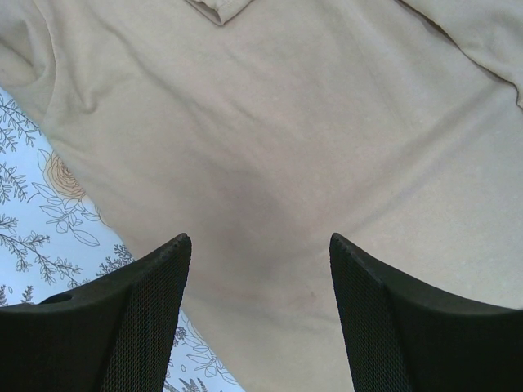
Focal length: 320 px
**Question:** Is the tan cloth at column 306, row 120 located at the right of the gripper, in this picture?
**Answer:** yes

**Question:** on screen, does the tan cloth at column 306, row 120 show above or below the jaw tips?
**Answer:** above

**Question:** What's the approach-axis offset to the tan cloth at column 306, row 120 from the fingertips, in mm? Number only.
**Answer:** 100

